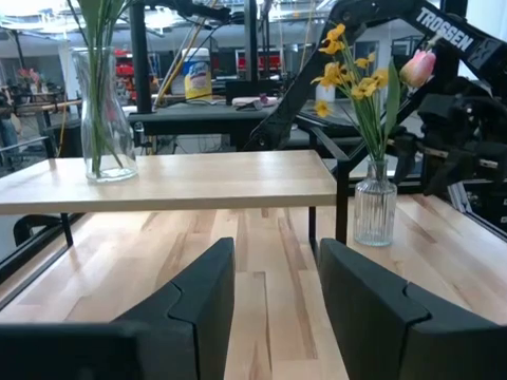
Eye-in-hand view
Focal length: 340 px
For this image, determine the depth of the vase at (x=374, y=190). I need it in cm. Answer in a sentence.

The vase at (x=374, y=190) appears at a camera distance of 52.1 cm.

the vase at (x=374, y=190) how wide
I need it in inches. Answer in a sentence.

Width-wise, the vase at (x=374, y=190) comes in at 2.4 in.

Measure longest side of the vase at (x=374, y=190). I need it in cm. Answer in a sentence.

In the real world, the longest dimension of the vase at (x=374, y=190) is about 13.1 cm.

